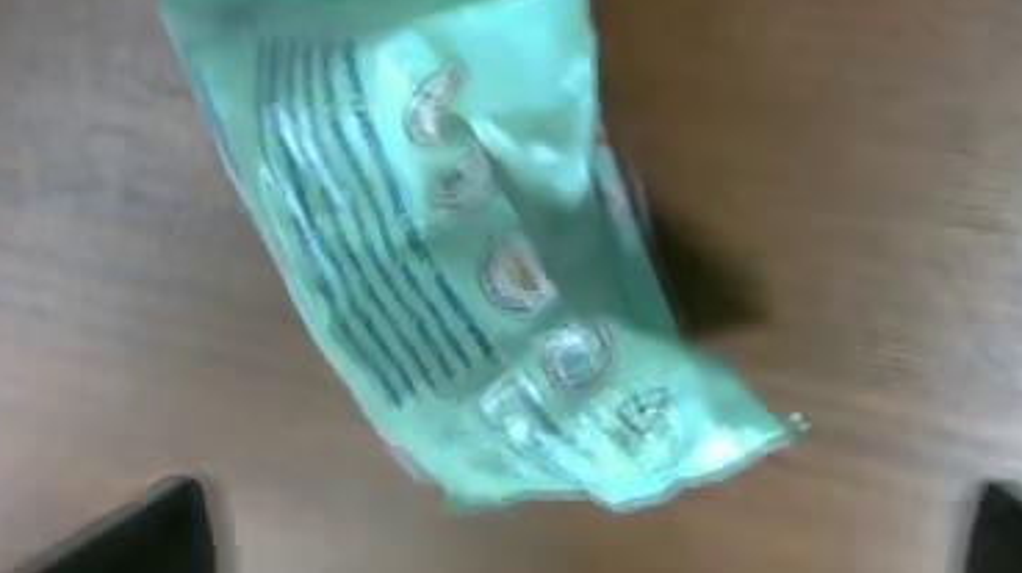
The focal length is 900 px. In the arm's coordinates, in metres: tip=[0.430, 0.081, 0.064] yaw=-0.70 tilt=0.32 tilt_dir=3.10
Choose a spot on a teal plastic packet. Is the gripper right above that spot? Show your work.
Teal plastic packet: at (383, 40)
Going straight down, the gripper lands at: (691, 172)
Gap right in the image ≈ -0.037 m
Gap up in the image ≈ 0.033 m
Image right, in the arm's axes = (cos(yaw), sin(yaw)) = (cos(-0.70), sin(-0.70)) = (0.765, -0.644)
Image up, in the arm's axes = (-sin(yaw), cos(yaw)) = (0.644, 0.765)
Move = gap right × image right + gap up × image up = -0.037 × (0.765, -0.644) + 0.033 × (0.644, 0.765) = (-0.007, 0.049) m
Target = tip + move = (0.430, 0.081) + (-0.007, 0.049) = (0.423, 0.130) m
Length of the move = √((-0.007)² + 0.049²) = 0.049 m
Lined up (within 0.02 m)? 0.049 ≥ 0.02, so no
